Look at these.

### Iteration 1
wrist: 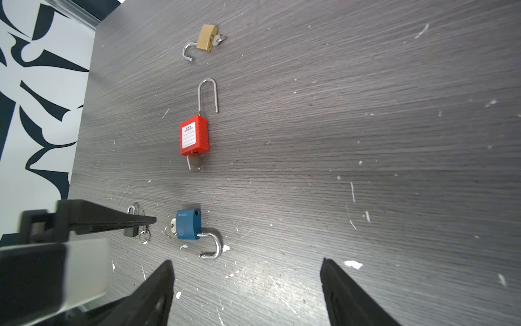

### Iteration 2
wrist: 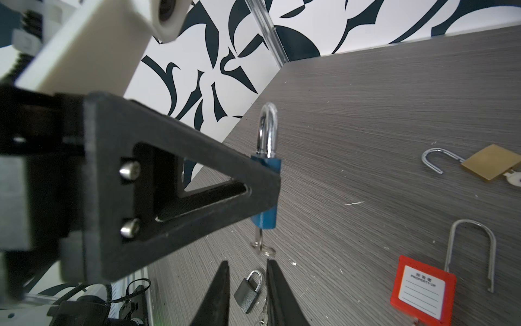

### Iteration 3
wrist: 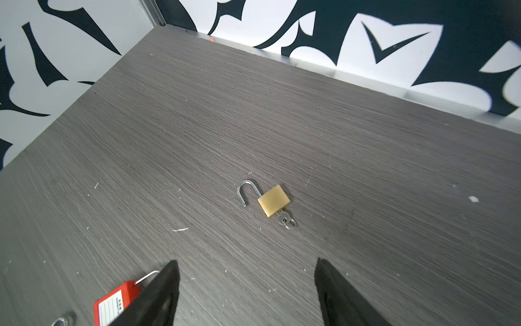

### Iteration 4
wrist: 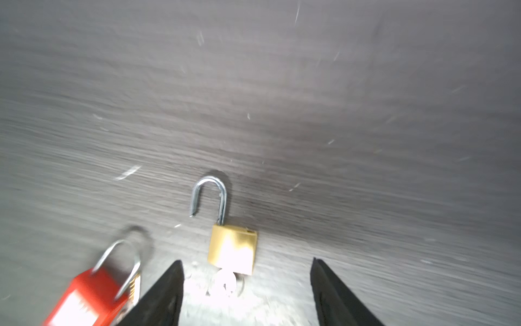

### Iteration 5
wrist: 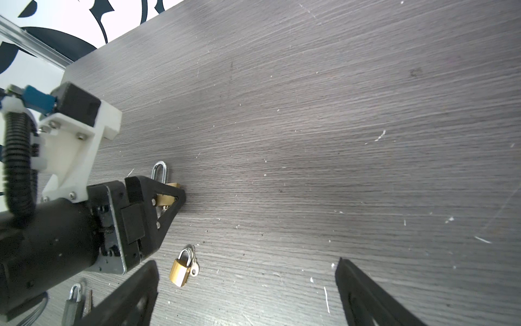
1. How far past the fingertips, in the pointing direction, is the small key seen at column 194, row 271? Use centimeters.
Approx. 7.2 cm
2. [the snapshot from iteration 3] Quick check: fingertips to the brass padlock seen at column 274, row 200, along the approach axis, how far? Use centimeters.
Approx. 13.3 cm
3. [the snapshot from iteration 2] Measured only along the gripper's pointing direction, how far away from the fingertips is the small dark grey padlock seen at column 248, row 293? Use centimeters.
Approx. 9.6 cm
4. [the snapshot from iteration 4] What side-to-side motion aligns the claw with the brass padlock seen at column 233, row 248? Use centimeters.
Left 1.0 cm
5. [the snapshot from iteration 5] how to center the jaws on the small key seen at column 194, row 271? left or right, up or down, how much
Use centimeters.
Left 5.9 cm, down 10.5 cm
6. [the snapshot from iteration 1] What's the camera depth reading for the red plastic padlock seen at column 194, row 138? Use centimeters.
Approx. 25.0 cm
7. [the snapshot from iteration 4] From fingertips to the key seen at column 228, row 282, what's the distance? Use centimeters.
Approx. 5.6 cm
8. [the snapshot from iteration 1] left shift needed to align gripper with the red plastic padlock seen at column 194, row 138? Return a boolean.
True
